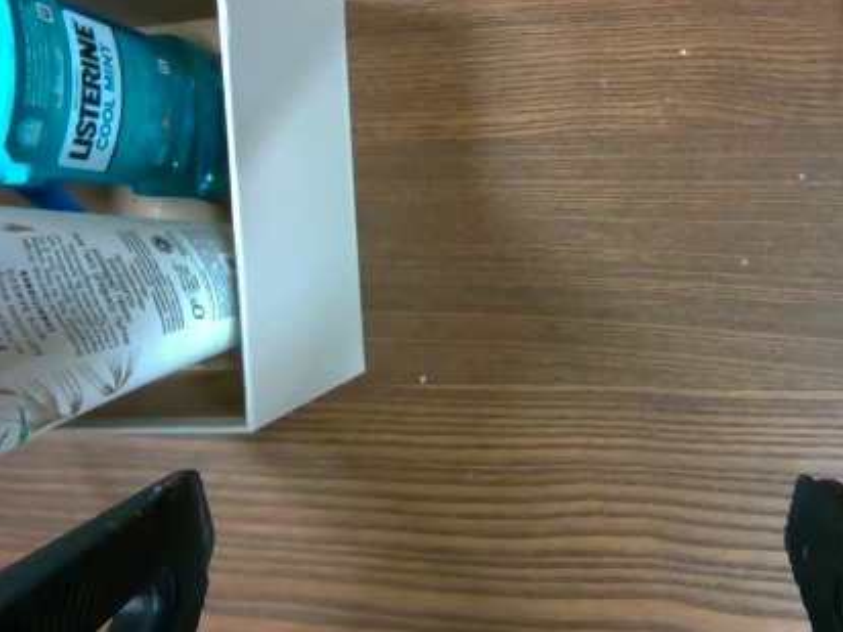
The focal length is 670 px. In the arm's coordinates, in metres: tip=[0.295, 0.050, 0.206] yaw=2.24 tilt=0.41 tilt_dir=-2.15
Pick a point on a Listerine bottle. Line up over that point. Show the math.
Listerine bottle: at (27, 97)
Where the gripper would land: (581, 320)
Gap right in the image ≈ -0.179 m
Gap up in the image ≈ 0.084 m
Image right, in the arm's axes = (cos(yaw), sin(yaw)) = (cos(2.24), sin(2.24)) = (-0.620, 0.784)
Image up, in the arm's axes = (-sin(yaw), cos(yaw)) = (-0.784, -0.620)
Move = gap right × image right + gap up × image up = -0.179 × (-0.620, 0.784) + 0.084 × (-0.784, -0.620) = (0.045, -0.192) m
Target = tip + move = (0.295, 0.050) + (0.045, -0.192) = (0.340, -0.142) m
Length of the move = √(0.045² + (-0.192)²) = 0.197 m
Already lined up (within 0.02 m)? 0.197 ≥ 0.02, so no
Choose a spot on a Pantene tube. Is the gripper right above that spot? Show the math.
Pantene tube: at (41, 307)
Where the gripper would land: (581, 320)
Gap right in the image ≈ -0.136 m
Gap up in the image ≈ 0.018 m
Image right, in the arm's axes = (cos(yaw), sin(yaw)) = (cos(2.24), sin(2.24)) = (-0.620, 0.784)
Image up, in the arm's axes = (-sin(yaw), cos(yaw)) = (-0.784, -0.620)
Move = gap right × image right + gap up × image up = -0.136 × (-0.620, 0.784) + 0.018 × (-0.784, -0.620) = (0.070, -0.118) m
Target = tip + move = (0.295, 0.050) + (0.070, -0.118) = (0.365, -0.068) m
Length of the move = √(0.070² + (-0.118)²) = 0.137 m
Lined up (within 0.02 m)? 0.137 ≥ 0.02, so no
